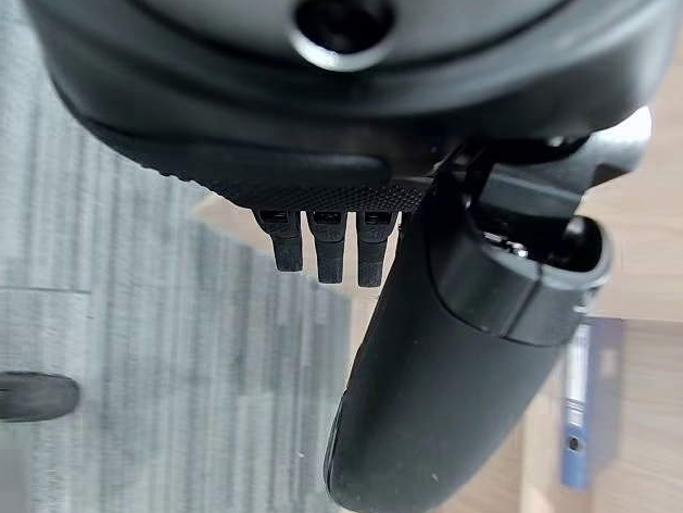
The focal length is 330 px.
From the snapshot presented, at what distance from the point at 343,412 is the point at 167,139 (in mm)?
73

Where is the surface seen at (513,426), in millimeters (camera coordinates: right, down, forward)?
(39, 38, 71)

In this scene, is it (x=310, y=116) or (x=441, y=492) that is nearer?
(x=310, y=116)

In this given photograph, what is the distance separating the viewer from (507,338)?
0.190ft

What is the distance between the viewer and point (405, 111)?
0.167 ft

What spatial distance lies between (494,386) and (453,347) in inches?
0.49

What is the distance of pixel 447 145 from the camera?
53 mm

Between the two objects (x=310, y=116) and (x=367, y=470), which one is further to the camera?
(x=367, y=470)

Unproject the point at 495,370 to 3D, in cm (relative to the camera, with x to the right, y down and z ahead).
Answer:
(3.0, 2.2, 6.1)

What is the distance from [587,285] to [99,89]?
8.2 cm

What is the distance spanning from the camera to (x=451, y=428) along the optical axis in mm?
70

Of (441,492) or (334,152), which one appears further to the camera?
(441,492)

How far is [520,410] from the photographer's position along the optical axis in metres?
0.068

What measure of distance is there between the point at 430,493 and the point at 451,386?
0.128ft

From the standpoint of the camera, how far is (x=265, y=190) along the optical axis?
0.079 meters

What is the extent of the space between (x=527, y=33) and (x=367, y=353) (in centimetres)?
6.6

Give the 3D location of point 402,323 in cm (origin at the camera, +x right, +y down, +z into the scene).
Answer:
(1.3, 1.4, 6.7)

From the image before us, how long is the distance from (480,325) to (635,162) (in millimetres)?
39

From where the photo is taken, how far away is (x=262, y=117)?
2.08 inches

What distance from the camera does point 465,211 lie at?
5.5cm

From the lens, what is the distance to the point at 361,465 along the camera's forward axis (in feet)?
0.271
